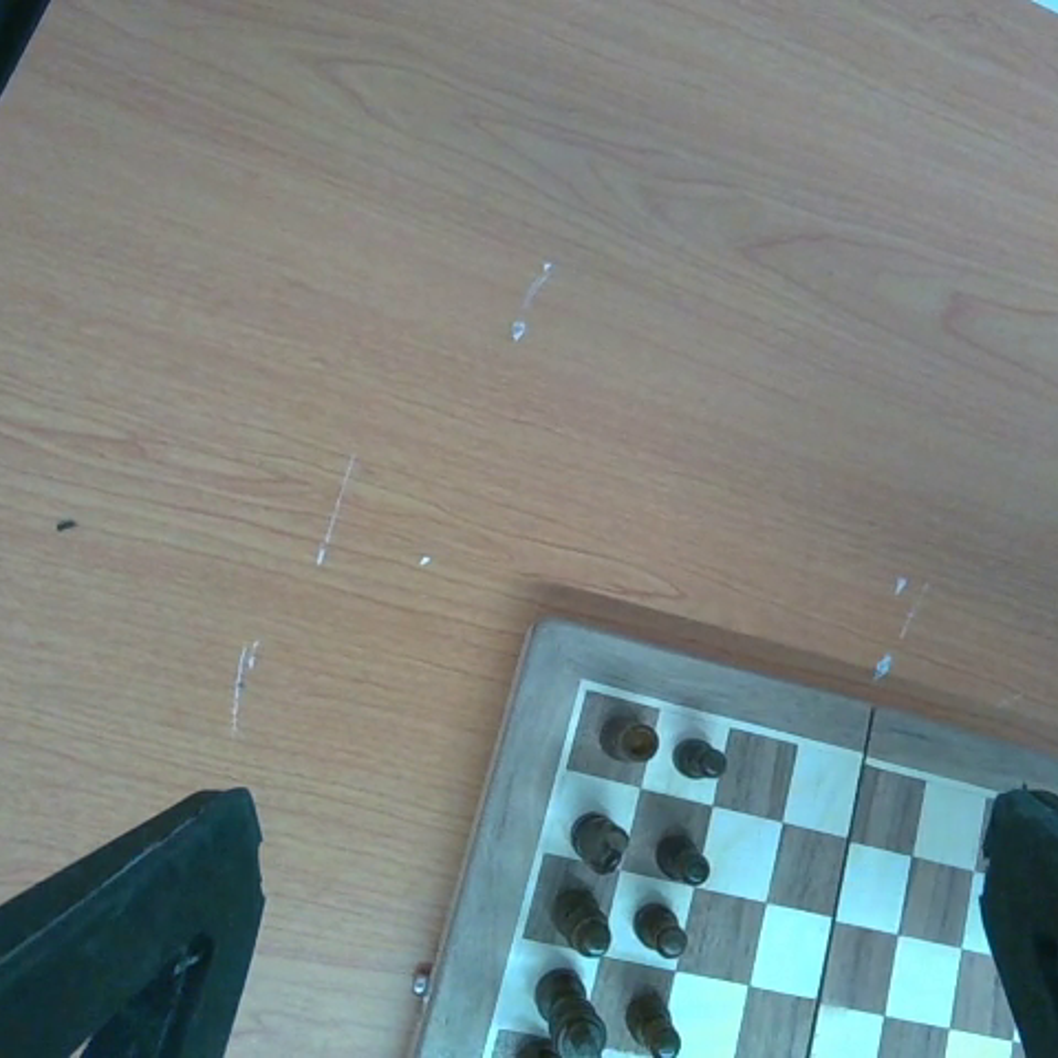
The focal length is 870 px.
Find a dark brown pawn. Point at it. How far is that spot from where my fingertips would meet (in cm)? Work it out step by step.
Where the fingertips would meet: pixel (624, 844), depth ≈ 9.5 cm
Dark brown pawn: pixel (657, 926), depth ≈ 31.2 cm
Forward = object depth - fingertip depth = 31.2 - 9.5 = 21.7 cm
Right of the fingertips ≈ 1.4 cm
Down from the fingertips ≈ 10.9 cm
Total distance = √(forward² + right² + down²) = √(21.7² + 1.4² + 10.9²) = 24.3 cm
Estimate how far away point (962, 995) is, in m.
0.343
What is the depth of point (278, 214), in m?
0.357
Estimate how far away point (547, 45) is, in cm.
39.8
